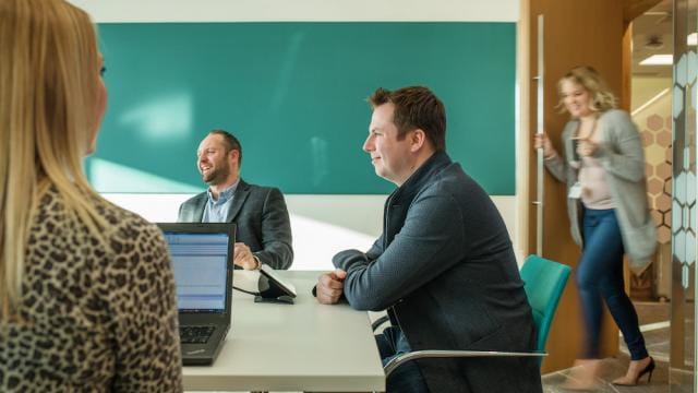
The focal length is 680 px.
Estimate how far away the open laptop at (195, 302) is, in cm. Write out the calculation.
Edges: (195, 223), (195, 365)
Real size ≈ 36.7 cm
Apparent size = 365 − 223 = 142 px
Depth = focal length × real size / apparent size = 680 × 36.7 / 142 = 175.7 cm
